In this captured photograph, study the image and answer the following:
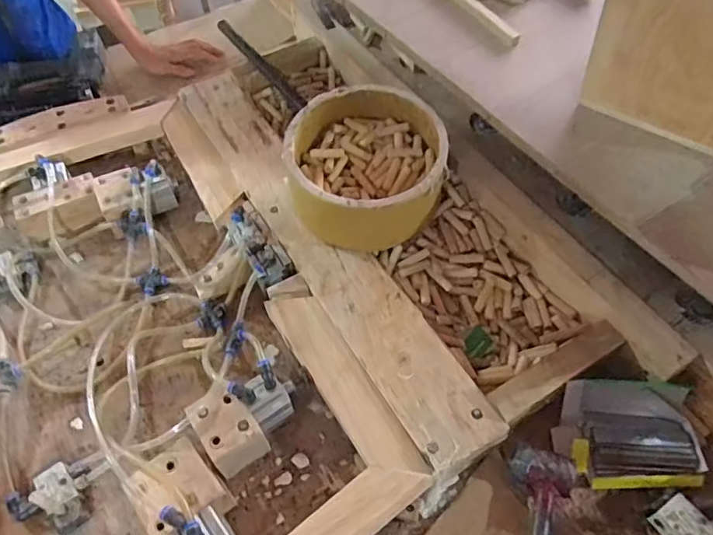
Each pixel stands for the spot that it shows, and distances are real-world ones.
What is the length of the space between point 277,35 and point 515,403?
965 mm

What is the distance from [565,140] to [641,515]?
0.450 meters

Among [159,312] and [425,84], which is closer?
[159,312]

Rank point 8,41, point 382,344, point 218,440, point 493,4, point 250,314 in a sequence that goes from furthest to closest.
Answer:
point 8,41, point 493,4, point 250,314, point 382,344, point 218,440

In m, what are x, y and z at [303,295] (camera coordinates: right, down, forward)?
(-0.073, 0.038, 0.755)

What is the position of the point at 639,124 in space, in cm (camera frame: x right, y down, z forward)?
(35.9, -18.1, 70.3)

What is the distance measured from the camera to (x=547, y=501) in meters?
0.603

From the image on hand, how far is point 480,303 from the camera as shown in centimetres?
76.3

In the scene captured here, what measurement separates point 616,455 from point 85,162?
930 millimetres

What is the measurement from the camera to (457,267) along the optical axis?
78.3 centimetres

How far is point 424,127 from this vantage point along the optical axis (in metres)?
0.793

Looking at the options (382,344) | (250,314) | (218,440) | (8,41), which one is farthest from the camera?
(8,41)

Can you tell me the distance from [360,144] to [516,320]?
339 mm

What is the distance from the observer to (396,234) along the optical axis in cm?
77.6

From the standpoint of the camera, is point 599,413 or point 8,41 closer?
point 599,413

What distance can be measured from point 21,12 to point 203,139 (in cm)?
54.0

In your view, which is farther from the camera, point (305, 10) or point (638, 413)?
point (305, 10)

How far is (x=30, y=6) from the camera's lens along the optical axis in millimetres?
1118

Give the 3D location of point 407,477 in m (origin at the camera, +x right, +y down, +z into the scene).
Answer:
(0.055, 0.229, 0.601)

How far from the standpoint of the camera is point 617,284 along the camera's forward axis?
0.680 metres

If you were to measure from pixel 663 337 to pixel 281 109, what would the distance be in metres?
0.716

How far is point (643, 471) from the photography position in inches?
25.12

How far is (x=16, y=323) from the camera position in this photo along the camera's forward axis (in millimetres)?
785
